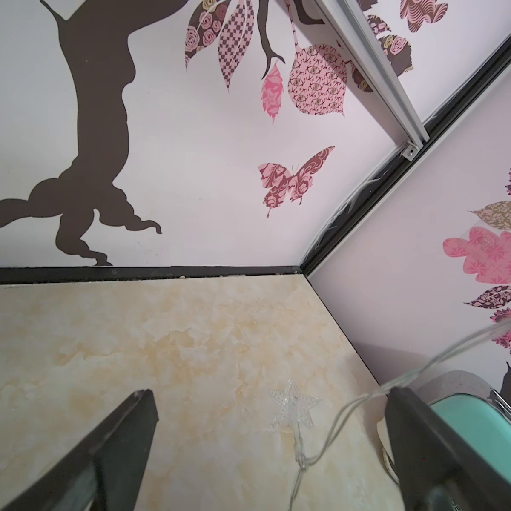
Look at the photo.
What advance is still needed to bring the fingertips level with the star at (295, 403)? approx. 24.3cm
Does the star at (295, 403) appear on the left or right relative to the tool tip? right
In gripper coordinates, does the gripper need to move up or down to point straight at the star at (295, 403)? down
